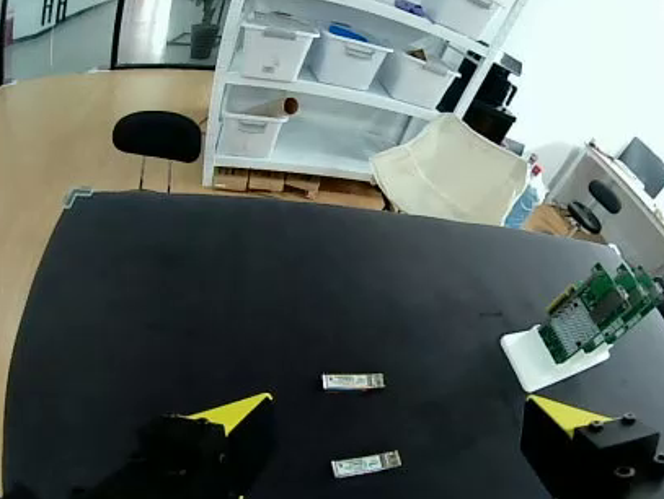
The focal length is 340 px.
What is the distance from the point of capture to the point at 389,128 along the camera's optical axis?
2.035 m

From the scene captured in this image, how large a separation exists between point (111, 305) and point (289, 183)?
4.808 ft

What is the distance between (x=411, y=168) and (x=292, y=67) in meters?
0.653

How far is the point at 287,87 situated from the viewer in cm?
130.2

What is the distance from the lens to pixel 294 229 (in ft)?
1.342

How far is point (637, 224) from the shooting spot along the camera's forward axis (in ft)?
7.105

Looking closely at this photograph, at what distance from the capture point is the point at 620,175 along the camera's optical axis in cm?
199.4

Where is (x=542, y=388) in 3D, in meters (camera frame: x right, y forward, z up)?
(0.247, 0.329, -0.167)

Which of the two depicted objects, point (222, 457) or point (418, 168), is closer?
point (222, 457)

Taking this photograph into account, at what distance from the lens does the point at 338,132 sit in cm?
195.1

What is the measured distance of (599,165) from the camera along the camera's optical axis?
7.701 ft

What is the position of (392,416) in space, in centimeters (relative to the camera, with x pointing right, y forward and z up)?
(4.9, 27.3, -14.7)

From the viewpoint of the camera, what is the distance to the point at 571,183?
8.402ft

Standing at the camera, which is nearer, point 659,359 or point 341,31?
point 659,359

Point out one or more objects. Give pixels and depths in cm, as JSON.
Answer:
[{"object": "modules", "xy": [366, 462], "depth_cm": 23.1}]

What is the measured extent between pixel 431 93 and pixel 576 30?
1496 mm

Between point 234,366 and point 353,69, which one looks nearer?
point 234,366

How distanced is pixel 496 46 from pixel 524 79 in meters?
0.924
